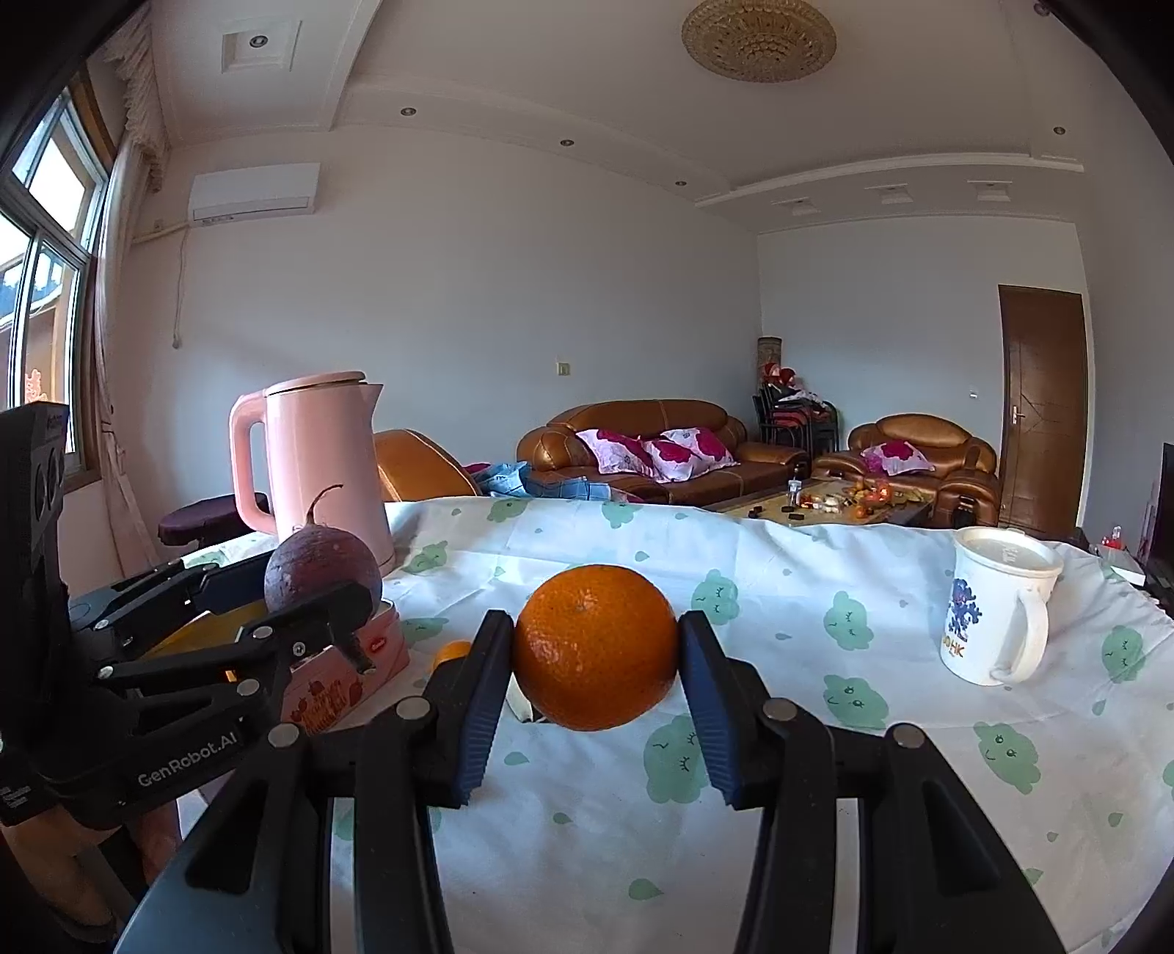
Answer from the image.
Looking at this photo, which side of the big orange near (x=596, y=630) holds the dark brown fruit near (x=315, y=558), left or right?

left

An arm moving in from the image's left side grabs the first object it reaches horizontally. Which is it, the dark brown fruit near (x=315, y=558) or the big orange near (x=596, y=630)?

the dark brown fruit

